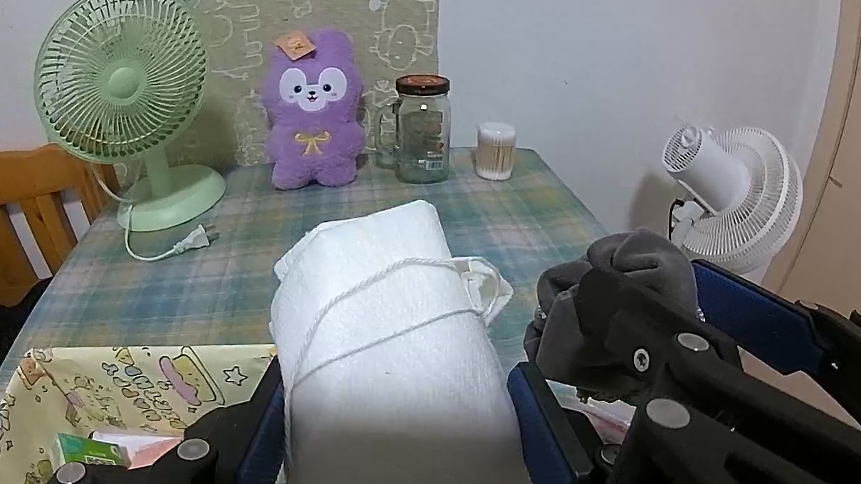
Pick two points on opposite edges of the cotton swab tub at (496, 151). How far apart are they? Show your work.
Real size ≈ 8.3 cm
Edges: (492, 180), (497, 122)
Size in pixels = √((497 - 492)² + (180 - 122)²) = 58 px
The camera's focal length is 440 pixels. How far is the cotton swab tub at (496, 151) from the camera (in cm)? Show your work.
Depth = focal length × real size / size in pixels = 440 × 8.3 / 58 = 63.0 cm
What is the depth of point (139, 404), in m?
0.24
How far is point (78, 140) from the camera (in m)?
0.39
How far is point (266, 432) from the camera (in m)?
0.08
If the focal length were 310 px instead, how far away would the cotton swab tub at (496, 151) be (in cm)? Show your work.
Depth = focal length × real size / size in pixels = 310 × 8.3 / 58 = 44.4 cm
